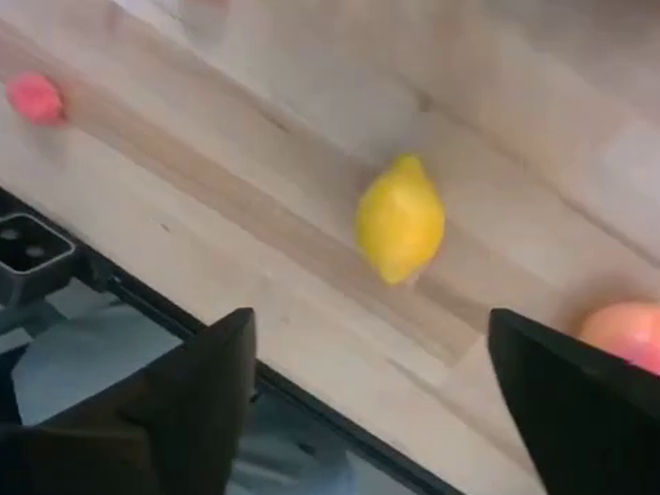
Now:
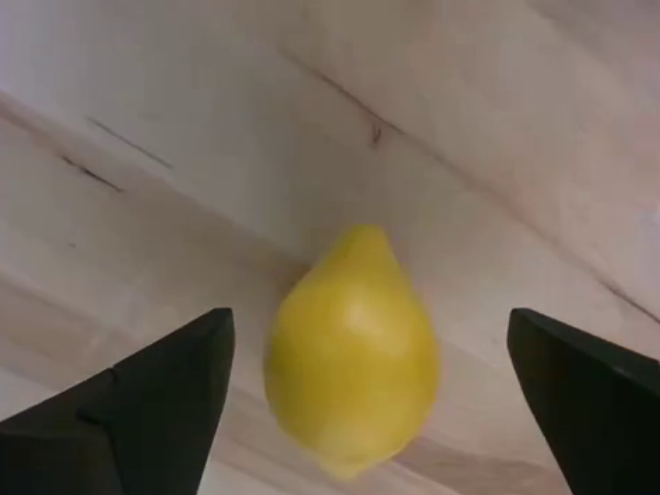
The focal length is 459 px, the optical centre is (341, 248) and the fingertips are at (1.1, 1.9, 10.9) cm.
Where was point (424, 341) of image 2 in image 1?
[435, 217]
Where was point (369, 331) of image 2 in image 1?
[407, 209]
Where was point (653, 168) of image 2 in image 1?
[600, 126]
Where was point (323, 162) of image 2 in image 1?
[391, 119]
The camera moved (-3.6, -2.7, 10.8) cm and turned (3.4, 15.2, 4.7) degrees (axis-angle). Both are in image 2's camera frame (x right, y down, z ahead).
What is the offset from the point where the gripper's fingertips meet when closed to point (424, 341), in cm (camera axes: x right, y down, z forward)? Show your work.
In image 1: (435, 217)
Lens distortion: small
With the camera's turn undone = (435, 217) rotated by (-3.4, -15.2, -4.7) degrees = (310, 242)
Parallax in x = 310 - 424 = -114 px
Pixels from centre = 310 - 341 = -31 px
Depth = (focal length * move right - pixels from centre * move ahead) / parallax = (459 * (-3.6) - (-31) * 10.8) / (-114) = (-1652.4 - (-334.8)) / (-114) = -1317.6 / (-114) = 11.6 cm
Right of the camera = (x - centre x) * depth / focal length = (424 - 341) * 11.6 / 459 = 2.1 cm
Down from the camera = (y - centre y) * depth / focal length = (341 - 248) * 11.6 / 459 = 2.4 cm
From the fingertips = (right, down, depth) - fingertips = (2.1, 2.4, 11.6) - (1.1, 1.9, 10.9) = (1.0, 0.5, 0.7) cm
Would closing now pinch that exact spot? yes
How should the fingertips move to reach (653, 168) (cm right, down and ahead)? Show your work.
In image 1: (600, 126)
Lens distortion: small
With the camera's turn undone = (600, 126) rotated by (-3.4, -15.2, -4.7) degrees = (447, 152)
Parallax in x = 447 - 653 = -206 px
Pixels from centre = 447 - 341 = 106 px
Depth = (focal length * move right - pixels from centre * move ahead) / parallax = (459 * (-3.6) - 106 * 10.8) / (-206) = (-1652.4 - 1144.8) / (-206) = -2797.2 / (-206) = 13.6 cm
Right of the camera = (x - centre x) * depth / focal length = (653 - 341) * 13.6 / 459 = 9.2 cm
Down from the camera = (y - centre y) * depth / focal length = (168 - 248) * 13.6 / 459 = -2.4 cm
From the fingertips = (right, down, depth) - fingertips = (9.2, -2.4, 13.6) - (1.1, 1.9, 10.9) = (8.1, -4.3, 2.7) cm
Would closing now pinch that exact spot? no
